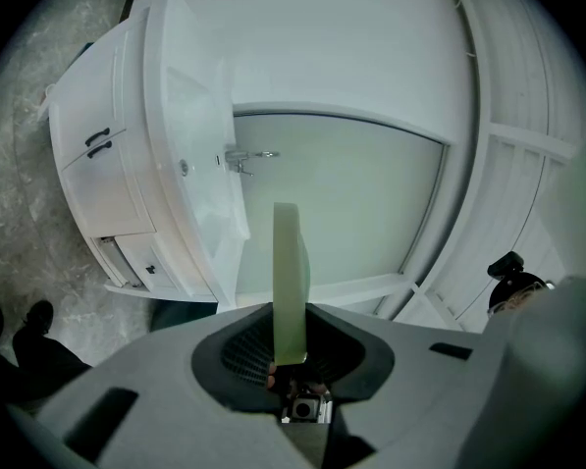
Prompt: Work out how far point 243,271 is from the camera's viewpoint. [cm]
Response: 140.2

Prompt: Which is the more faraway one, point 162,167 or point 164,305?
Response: point 164,305

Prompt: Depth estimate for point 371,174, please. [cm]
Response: 99.7

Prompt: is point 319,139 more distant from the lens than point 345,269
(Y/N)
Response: N.

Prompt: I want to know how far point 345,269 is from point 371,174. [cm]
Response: 99.9

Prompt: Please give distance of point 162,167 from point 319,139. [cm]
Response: 87.6

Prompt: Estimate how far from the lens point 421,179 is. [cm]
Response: 104.9

